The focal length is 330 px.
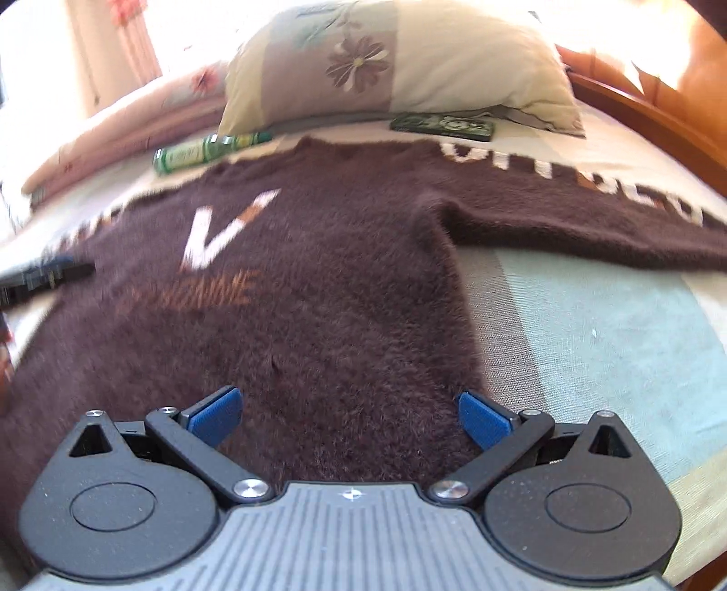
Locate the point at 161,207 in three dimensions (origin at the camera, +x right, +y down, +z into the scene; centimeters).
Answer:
(-26.2, -14.5, 39.7)

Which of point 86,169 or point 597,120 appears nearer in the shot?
point 597,120

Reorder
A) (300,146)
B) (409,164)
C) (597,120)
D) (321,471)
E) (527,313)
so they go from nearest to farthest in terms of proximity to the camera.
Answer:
1. (321,471)
2. (527,313)
3. (409,164)
4. (300,146)
5. (597,120)

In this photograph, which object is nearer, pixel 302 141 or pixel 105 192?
pixel 302 141

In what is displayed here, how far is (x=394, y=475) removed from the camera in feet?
0.44

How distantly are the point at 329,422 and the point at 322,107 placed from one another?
1.761 ft

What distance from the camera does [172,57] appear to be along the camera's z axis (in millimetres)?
1709

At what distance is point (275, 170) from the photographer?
38.2 centimetres

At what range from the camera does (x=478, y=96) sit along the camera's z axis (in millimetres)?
438

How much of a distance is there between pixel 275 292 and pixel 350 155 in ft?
0.77

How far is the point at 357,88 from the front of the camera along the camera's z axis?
46.9 centimetres

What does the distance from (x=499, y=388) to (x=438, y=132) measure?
1.355 feet

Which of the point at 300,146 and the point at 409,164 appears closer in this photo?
the point at 409,164

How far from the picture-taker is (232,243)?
0.28m

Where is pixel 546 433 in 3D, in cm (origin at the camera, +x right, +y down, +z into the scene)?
(4.8, 3.0, 7.0)

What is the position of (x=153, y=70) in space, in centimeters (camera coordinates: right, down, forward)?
(-145.0, -177.3, 168.1)

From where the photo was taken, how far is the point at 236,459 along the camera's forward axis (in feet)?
0.48

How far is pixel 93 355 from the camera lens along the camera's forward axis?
21.3 centimetres

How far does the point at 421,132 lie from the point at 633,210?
0.33m

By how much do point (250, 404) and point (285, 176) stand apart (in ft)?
0.94

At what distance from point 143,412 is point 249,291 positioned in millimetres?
110

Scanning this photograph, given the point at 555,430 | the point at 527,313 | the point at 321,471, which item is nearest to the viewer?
the point at 555,430

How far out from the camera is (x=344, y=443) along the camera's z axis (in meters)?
0.15
